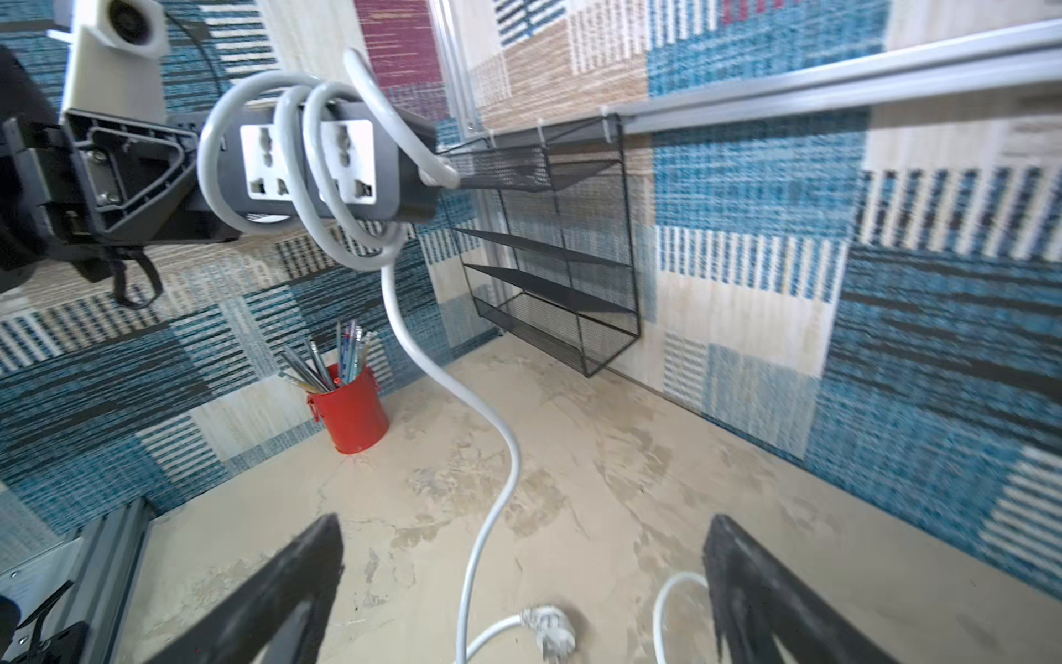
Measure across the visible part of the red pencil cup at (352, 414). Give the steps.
Real span ≈ 11.1 cm
Opposite edges: (339, 387), (368, 447)
Span in the image = √((368 − 339)² + (447 − 387)²) = 67 px
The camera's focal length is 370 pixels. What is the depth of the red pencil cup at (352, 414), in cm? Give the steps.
Distance from the camera = focal length × real span / span in the image = 370 × 11.1 / 67 = 61.3 cm
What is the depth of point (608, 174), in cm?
53.5
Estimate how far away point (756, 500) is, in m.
0.42
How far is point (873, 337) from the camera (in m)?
0.36
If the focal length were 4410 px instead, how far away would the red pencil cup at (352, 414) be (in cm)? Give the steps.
Distance from the camera = focal length × real span / span in the image = 4410 × 11.1 / 67 = 730.6 cm
